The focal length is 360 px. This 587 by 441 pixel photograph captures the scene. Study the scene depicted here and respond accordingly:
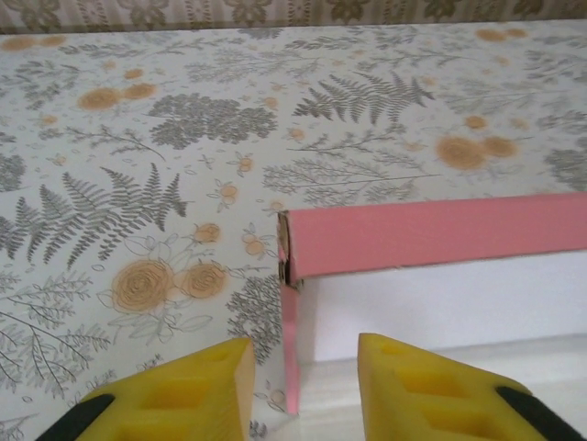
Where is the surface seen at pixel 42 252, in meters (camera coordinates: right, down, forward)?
(-0.183, 0.022, 0.255)

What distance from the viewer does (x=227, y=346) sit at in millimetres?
86

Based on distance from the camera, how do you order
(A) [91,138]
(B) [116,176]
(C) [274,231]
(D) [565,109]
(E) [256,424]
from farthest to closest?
1. (D) [565,109]
2. (A) [91,138]
3. (B) [116,176]
4. (C) [274,231]
5. (E) [256,424]

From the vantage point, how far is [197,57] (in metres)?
0.429

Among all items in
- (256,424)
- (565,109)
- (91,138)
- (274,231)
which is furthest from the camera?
(565,109)

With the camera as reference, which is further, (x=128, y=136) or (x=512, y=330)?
(x=128, y=136)

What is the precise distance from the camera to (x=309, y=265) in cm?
10.2

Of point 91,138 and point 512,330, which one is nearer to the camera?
point 512,330

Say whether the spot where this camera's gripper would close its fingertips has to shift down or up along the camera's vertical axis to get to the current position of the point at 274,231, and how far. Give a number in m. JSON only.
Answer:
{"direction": "up", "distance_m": 0.027}

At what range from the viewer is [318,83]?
0.399m

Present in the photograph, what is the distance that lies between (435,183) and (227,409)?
0.924 feet

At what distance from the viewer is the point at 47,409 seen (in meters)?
0.193

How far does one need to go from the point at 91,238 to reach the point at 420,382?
26.1cm

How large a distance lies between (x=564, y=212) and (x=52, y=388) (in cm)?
26.1

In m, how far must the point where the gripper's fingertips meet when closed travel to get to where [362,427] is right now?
0.128

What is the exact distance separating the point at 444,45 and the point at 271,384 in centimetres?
46.3

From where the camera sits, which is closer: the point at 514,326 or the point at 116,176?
the point at 514,326

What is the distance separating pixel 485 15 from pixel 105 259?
61.7 centimetres

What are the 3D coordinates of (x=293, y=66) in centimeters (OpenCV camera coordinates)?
(-0.3, -18.2, 42.0)

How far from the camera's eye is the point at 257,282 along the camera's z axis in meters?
0.244

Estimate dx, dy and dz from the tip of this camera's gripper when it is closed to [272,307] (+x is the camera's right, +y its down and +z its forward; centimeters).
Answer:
(-1.7, 2.2, 13.8)

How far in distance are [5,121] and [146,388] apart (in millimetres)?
400

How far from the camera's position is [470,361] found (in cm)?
21.3

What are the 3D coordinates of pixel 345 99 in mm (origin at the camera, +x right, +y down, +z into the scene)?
(52, -129, 381)

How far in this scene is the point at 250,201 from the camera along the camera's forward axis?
289mm

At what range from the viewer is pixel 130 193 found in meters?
0.291

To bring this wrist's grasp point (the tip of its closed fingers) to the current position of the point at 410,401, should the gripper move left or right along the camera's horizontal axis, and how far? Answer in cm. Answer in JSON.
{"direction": "right", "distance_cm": 1.8}
